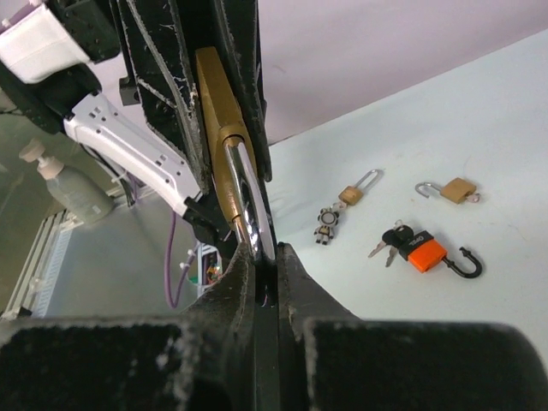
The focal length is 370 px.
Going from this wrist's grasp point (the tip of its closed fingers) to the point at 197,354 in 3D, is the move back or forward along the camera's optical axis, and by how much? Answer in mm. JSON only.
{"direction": "back", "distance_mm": 117}

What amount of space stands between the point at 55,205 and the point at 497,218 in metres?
1.01

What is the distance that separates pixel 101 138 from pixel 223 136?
1.318 ft

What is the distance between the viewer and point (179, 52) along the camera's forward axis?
0.481ft

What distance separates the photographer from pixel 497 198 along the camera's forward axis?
1.638ft

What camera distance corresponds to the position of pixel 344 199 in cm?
58.9

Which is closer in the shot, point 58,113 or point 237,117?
point 237,117

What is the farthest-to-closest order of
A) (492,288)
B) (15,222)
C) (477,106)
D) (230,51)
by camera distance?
(15,222) → (477,106) → (492,288) → (230,51)

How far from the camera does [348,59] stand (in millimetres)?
737

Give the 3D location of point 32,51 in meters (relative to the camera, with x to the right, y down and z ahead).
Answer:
(-0.240, -0.152, 0.359)

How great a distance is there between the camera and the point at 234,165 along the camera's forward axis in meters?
0.13

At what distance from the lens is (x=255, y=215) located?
0.12 m

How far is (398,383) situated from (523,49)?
83.5 centimetres

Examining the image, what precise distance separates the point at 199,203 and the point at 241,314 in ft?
1.41

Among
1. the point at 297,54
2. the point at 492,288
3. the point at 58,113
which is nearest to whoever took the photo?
the point at 492,288

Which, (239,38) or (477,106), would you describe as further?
(477,106)

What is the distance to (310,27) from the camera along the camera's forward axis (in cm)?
68.4

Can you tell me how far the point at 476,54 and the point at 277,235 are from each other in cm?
57.7

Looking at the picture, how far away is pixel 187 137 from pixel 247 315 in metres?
0.10

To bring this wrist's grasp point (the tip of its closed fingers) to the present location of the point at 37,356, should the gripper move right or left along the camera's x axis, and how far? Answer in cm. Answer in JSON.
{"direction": "left", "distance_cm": 1.9}

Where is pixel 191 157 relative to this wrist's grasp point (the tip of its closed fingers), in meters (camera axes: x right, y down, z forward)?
(-0.034, -0.038, 0.011)

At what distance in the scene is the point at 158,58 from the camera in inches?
5.79

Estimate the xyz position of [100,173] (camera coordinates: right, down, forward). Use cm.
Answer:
(-40.6, -7.5, 85.4)

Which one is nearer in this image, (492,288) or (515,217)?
(492,288)

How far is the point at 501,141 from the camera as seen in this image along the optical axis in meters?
0.56

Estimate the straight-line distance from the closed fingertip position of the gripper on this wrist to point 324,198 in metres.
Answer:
0.48

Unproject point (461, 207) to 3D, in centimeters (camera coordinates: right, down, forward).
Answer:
(25.9, 0.3, 51.1)
